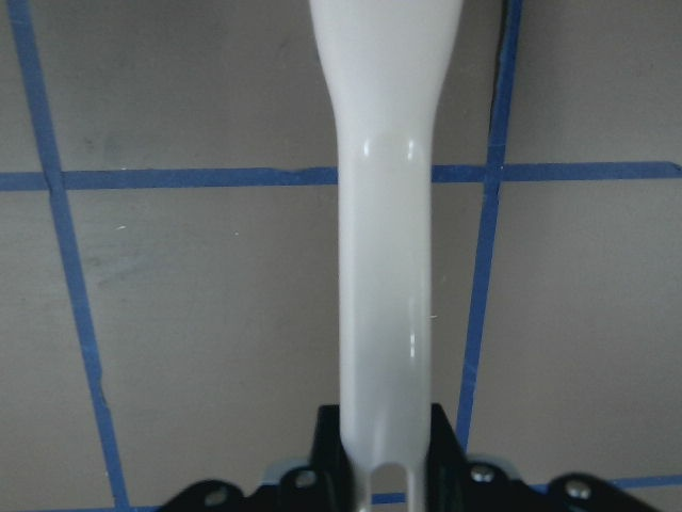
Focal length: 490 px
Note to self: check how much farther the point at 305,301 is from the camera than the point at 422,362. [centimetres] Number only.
16.7
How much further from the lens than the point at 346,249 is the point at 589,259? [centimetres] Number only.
16.9
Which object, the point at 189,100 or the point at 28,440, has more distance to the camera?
point at 28,440
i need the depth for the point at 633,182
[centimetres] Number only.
28.1
